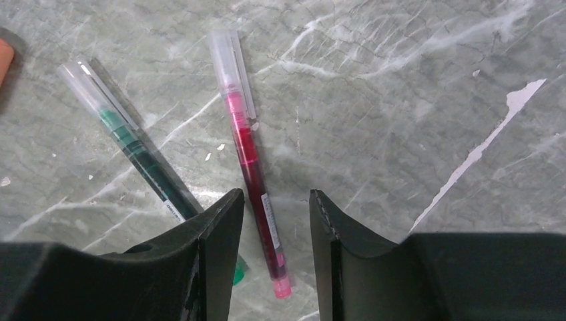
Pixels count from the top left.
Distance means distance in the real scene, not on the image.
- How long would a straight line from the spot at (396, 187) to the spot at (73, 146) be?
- 17.6 cm
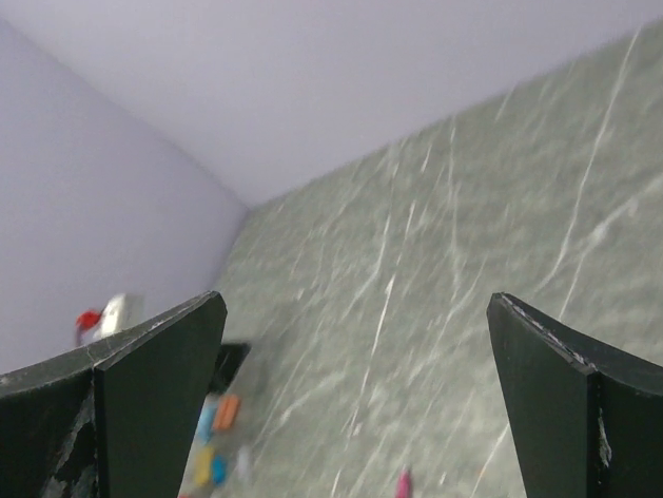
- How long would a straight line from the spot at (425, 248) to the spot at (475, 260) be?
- 7.9 cm
